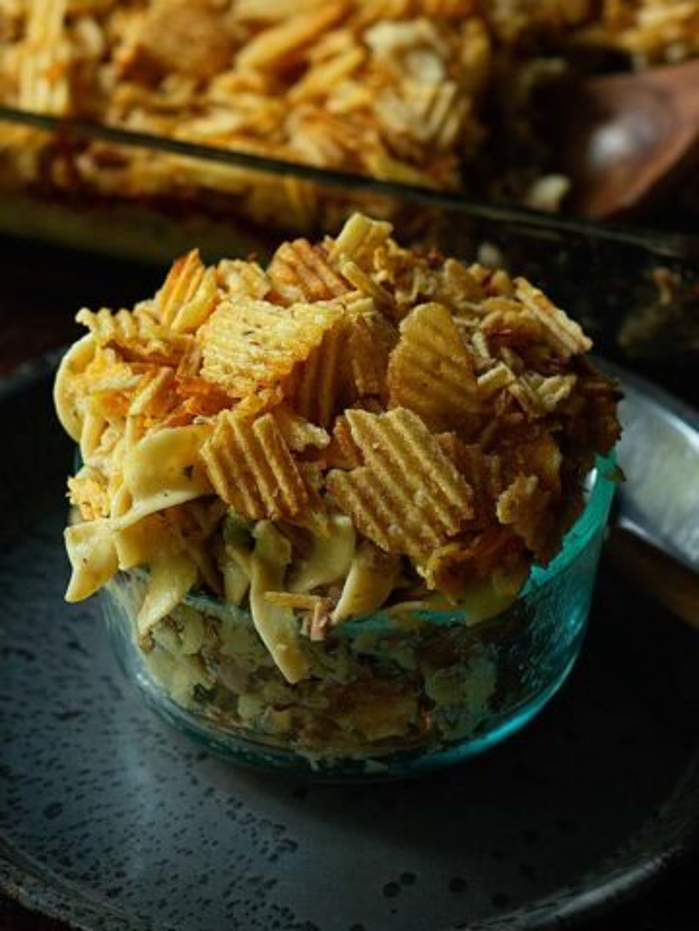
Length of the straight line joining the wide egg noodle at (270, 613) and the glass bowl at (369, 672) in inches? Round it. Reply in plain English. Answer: Estimated: 1 in.
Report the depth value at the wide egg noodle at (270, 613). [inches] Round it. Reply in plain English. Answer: 18 in.
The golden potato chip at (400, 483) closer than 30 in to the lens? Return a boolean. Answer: True
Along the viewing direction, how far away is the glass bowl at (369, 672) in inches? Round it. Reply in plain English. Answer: I'd say 19 in.
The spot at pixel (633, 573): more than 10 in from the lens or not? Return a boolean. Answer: True
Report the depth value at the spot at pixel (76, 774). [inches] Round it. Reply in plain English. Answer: I'd estimate 20 in.
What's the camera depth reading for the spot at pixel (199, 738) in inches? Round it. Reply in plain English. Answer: It's roughly 20 in from the lens.
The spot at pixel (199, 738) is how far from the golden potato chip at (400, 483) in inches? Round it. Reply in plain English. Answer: That's roughly 3 in.
